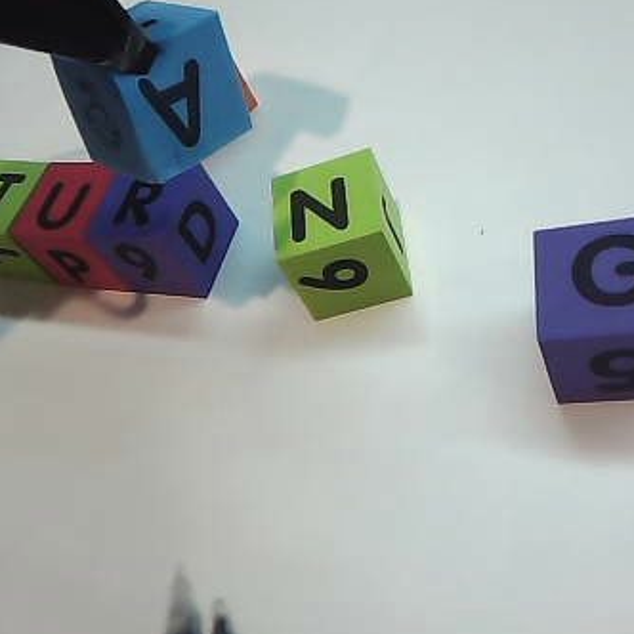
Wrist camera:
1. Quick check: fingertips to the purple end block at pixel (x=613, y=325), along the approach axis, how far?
19.2 cm
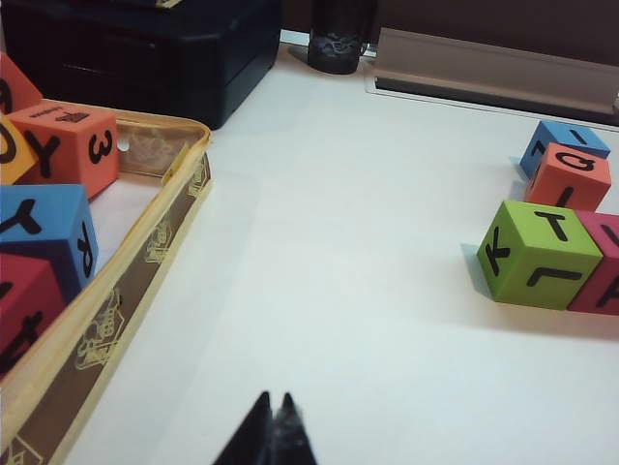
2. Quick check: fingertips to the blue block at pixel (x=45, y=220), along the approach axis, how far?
13.4 cm
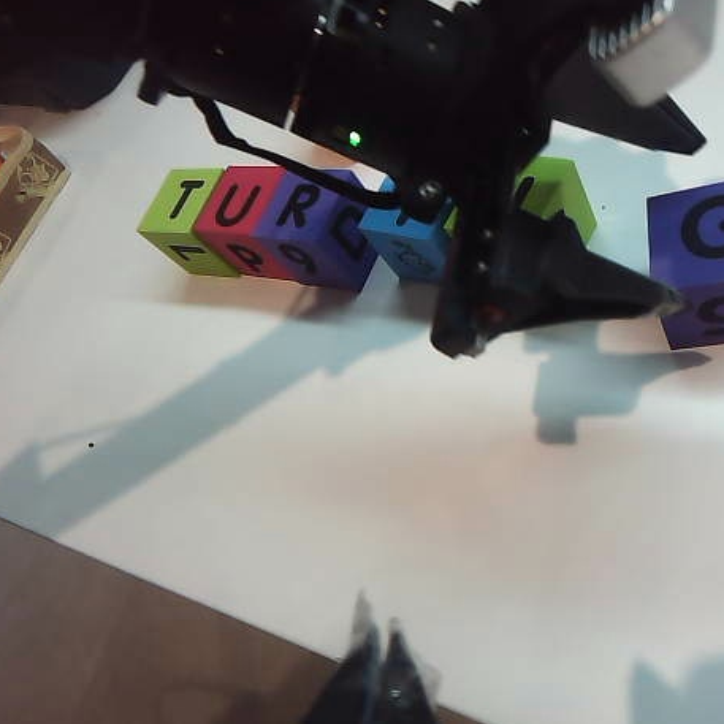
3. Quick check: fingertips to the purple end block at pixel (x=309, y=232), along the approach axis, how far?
31.4 cm
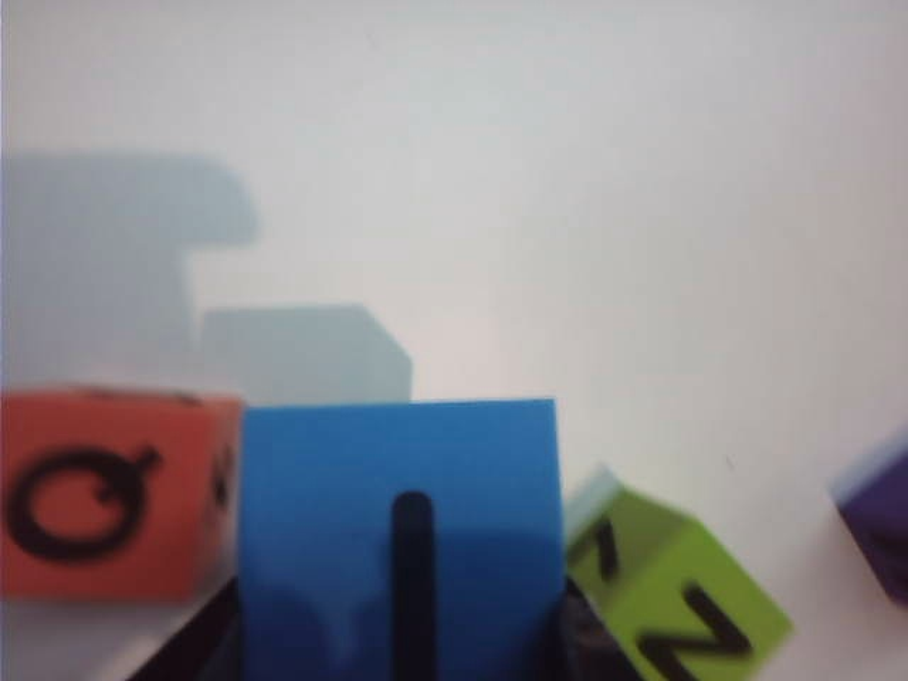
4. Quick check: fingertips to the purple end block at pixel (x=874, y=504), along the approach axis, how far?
12.4 cm
